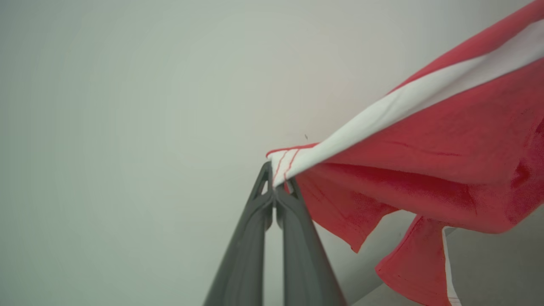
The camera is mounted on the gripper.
<question>Quick one: depth of the plain wall at pixel 106,85 (inches)?</question>
<answer>9.7</answer>
<question>Quick one: depth of the point at 126,134 (inches)?</question>
<answer>10.3</answer>
<question>Quick one: depth of the point at 327,120 (inches)?</question>
<answer>13.2</answer>
<question>Quick one: depth of the point at 42,224 (inches)?</question>
<answer>9.8</answer>
<question>Quick one: depth of the point at 69,110 (inches)?</question>
<answer>9.5</answer>
<question>Quick one: depth of the point at 57,268 (inches)?</question>
<answer>10.4</answer>
<question>The point at 389,59 is how far from the camera (inches)?</question>
<answer>13.7</answer>
<question>Along the viewing direction, how far away is the point at 118,233 (inches)?</question>
<answer>10.9</answer>
